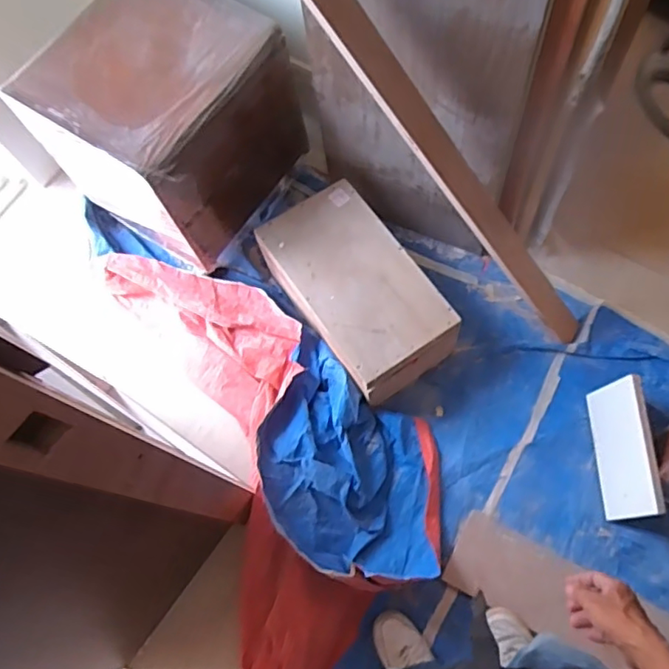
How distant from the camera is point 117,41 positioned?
1.429 meters

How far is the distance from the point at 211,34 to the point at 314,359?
780 millimetres

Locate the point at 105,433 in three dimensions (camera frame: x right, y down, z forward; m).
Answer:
(-0.262, 0.116, 0.690)

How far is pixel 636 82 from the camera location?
6.054ft

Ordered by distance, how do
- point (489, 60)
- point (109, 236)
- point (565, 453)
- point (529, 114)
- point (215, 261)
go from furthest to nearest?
point (109, 236) → point (215, 261) → point (565, 453) → point (529, 114) → point (489, 60)

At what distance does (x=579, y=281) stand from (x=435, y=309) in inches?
20.03

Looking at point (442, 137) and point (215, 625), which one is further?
point (215, 625)

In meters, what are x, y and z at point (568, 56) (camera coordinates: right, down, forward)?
(0.429, -0.506, 1.060)

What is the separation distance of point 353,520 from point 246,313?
617mm

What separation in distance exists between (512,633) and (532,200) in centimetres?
103.7

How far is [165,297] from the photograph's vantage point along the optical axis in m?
1.650

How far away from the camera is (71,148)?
5.503 ft

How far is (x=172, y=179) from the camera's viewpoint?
4.163 ft

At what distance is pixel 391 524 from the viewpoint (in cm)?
136.3

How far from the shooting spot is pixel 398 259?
142.0 cm

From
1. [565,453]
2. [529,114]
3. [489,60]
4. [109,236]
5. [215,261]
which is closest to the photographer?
[489,60]

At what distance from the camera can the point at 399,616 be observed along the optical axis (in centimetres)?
128.1

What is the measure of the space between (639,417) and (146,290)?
1309 mm

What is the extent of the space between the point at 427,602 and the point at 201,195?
1080 millimetres

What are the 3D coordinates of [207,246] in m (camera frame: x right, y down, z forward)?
(-0.319, -0.221, 1.523)

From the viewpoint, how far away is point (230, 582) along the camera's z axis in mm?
1416

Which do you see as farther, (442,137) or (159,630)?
(159,630)
